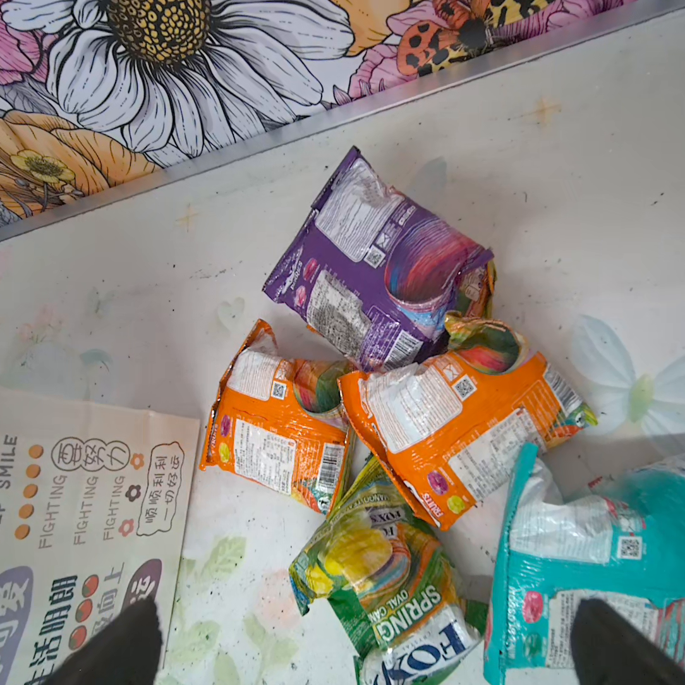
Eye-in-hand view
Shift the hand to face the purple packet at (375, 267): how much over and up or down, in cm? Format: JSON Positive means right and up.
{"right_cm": 1.1, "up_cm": 1.9}
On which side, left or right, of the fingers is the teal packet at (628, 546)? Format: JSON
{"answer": "right"}
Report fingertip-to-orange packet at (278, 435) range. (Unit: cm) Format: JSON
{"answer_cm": 25.4}
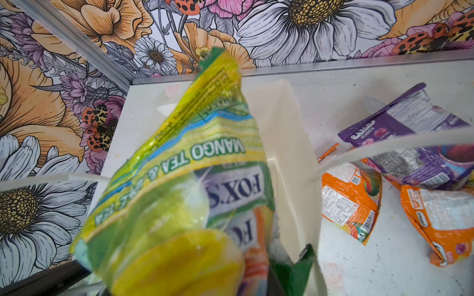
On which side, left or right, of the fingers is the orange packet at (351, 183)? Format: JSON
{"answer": "right"}
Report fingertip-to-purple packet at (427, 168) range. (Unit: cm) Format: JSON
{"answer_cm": 34.5}
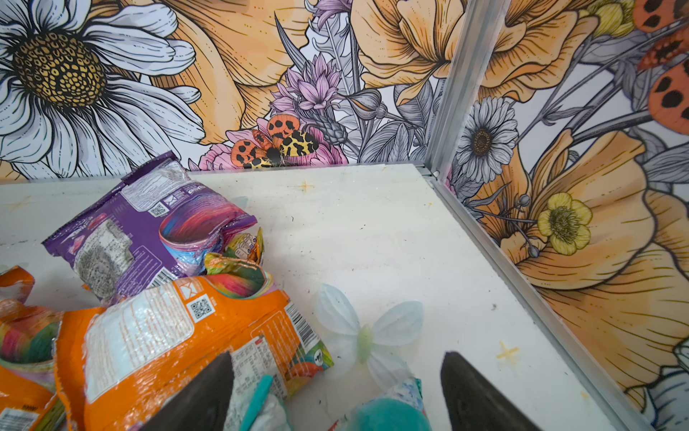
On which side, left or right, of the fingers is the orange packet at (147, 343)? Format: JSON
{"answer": "left"}
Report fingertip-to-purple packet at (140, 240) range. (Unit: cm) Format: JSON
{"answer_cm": 18.8}
